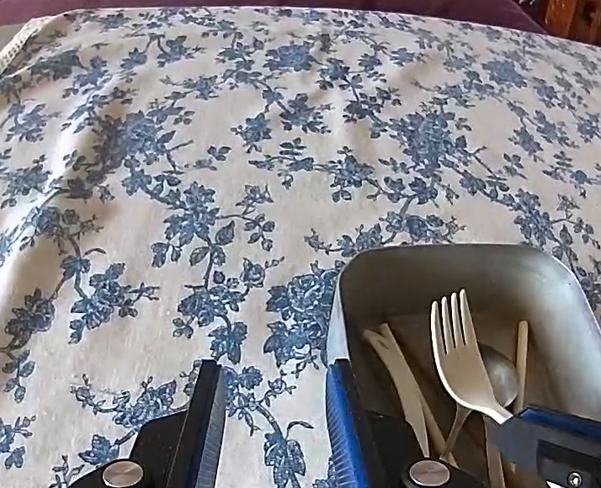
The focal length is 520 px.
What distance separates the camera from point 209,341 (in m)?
0.26

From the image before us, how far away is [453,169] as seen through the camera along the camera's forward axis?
0.37 metres

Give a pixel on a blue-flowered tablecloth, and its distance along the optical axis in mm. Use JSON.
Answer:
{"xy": [194, 180], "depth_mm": 343}

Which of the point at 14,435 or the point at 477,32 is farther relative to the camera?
the point at 477,32

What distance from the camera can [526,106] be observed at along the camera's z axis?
464mm

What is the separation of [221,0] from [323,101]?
62.8 centimetres

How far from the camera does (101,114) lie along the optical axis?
395mm

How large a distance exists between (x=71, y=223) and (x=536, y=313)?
0.28m

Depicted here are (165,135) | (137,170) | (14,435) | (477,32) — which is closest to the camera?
(14,435)

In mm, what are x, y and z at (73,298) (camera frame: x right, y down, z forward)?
(-127, 30, 270)

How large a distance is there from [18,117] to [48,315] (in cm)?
23.2

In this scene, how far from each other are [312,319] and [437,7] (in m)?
0.90

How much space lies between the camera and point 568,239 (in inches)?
13.05

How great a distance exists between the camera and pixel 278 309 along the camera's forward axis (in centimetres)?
27.5

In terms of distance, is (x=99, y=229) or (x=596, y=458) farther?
(x=99, y=229)

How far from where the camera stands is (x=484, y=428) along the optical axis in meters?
0.22

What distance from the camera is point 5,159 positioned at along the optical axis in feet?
1.16

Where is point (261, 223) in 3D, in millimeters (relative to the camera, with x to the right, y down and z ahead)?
(-24, -13, 321)
